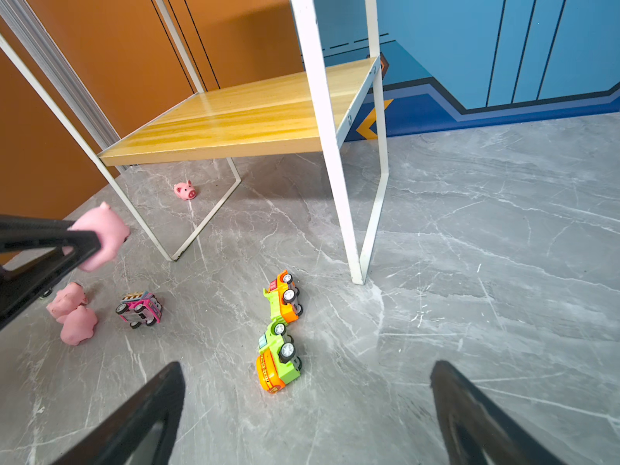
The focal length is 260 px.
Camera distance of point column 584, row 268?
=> about 24.4cm
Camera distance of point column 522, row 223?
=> about 29.4cm
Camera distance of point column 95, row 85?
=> about 65.6cm
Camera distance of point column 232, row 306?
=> about 30.9cm
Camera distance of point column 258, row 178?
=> about 51.4cm
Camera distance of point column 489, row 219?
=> about 30.9cm
